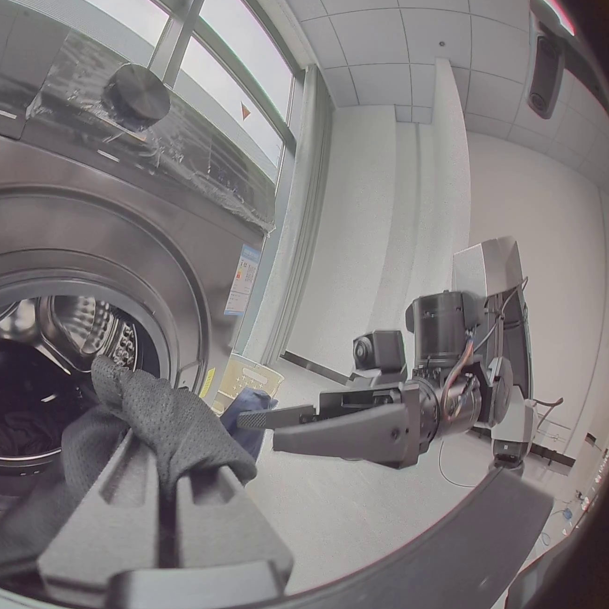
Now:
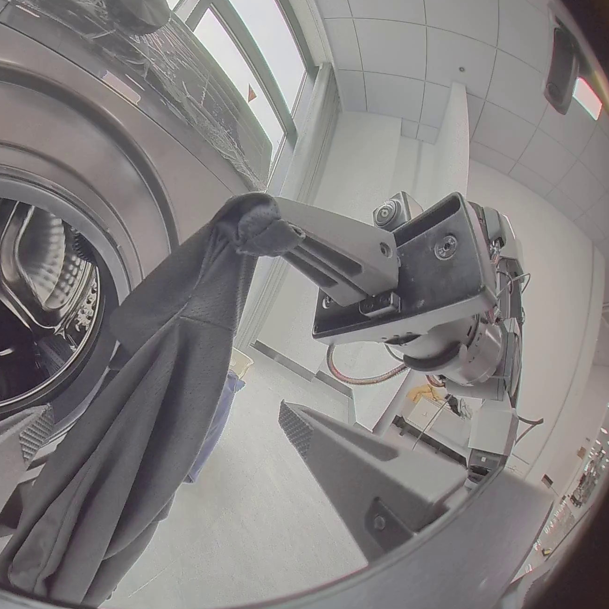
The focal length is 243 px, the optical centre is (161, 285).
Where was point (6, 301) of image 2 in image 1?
[46, 352]
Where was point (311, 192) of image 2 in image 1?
[317, 198]
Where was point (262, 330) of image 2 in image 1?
[290, 339]
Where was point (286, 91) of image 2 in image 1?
[278, 101]
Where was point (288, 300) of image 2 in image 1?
[310, 308]
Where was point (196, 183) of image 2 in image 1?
[212, 243]
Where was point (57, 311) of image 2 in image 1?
[93, 355]
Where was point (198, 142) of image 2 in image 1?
[209, 207]
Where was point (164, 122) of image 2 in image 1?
[179, 200]
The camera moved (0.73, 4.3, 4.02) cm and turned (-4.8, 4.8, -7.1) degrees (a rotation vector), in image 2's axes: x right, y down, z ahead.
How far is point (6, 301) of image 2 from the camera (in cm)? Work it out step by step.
Same point in image 1: (46, 352)
Lens distortion: too large to triangulate
Depth by eye ≈ 44.9 cm
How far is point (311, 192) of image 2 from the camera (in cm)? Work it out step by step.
Same point in image 1: (317, 198)
Lens distortion: too large to triangulate
Depth by eye ≈ 200.1 cm
